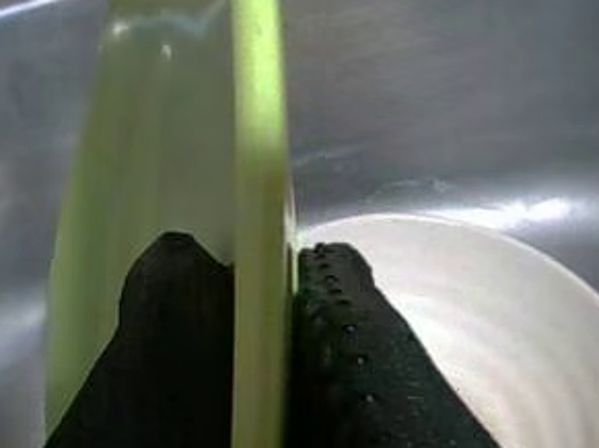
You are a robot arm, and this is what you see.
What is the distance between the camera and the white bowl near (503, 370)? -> approx. 35.5 centimeters
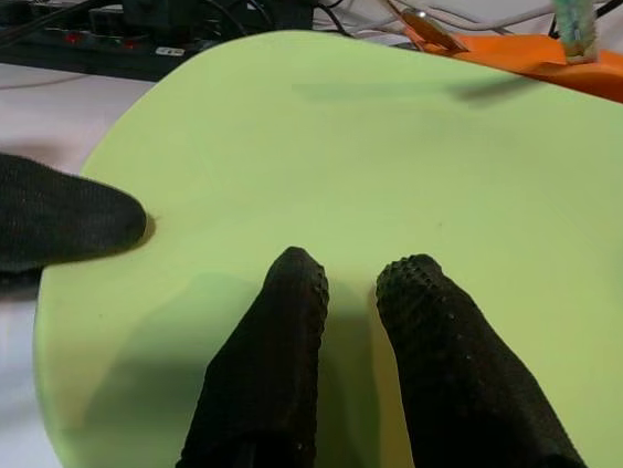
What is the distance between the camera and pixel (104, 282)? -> approx. 12.3 centimeters
